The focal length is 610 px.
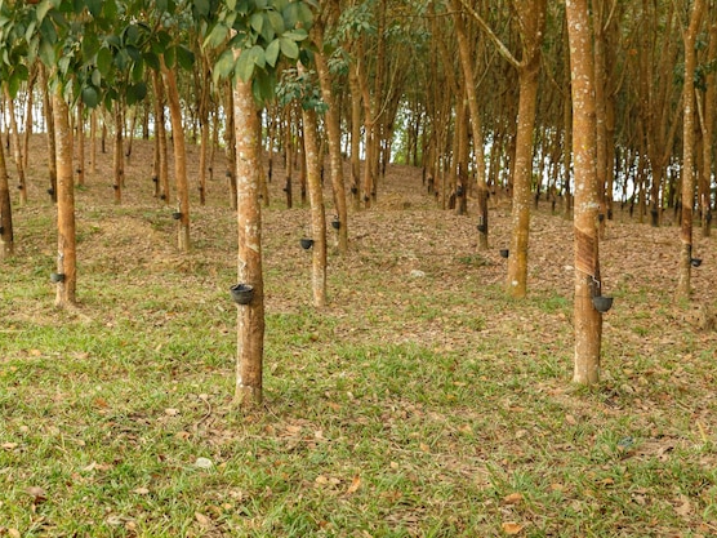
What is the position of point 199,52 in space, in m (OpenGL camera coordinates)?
(-4.35, 5.92, -16.49)

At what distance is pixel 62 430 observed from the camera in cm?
455

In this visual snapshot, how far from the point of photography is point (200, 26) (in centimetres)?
327

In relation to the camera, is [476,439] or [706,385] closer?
[476,439]

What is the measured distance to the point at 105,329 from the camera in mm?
7317

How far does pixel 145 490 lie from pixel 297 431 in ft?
4.41

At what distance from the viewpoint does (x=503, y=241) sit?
13941mm

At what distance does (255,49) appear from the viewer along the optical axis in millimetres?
2325

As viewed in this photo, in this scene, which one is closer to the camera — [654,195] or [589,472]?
[589,472]

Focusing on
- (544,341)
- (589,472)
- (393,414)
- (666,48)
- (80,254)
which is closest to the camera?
(589,472)

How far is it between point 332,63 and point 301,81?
1.30m

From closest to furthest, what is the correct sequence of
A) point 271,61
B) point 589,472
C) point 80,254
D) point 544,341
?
point 271,61 < point 589,472 < point 544,341 < point 80,254

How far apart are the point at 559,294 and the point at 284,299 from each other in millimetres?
4617

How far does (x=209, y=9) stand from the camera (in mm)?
2820

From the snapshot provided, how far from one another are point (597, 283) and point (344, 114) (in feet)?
75.9

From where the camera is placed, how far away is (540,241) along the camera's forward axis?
13.9 m

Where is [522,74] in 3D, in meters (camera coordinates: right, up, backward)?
(2.48, 2.94, -9.26)

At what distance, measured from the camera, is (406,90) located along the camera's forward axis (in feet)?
96.3

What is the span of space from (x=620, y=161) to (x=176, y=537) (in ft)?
119

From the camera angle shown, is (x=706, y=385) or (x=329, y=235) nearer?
(x=706, y=385)

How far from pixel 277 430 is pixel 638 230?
13.7 m

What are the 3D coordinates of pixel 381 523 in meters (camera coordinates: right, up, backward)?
(0.14, -1.56, -3.73)

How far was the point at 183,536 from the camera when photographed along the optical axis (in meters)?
3.47
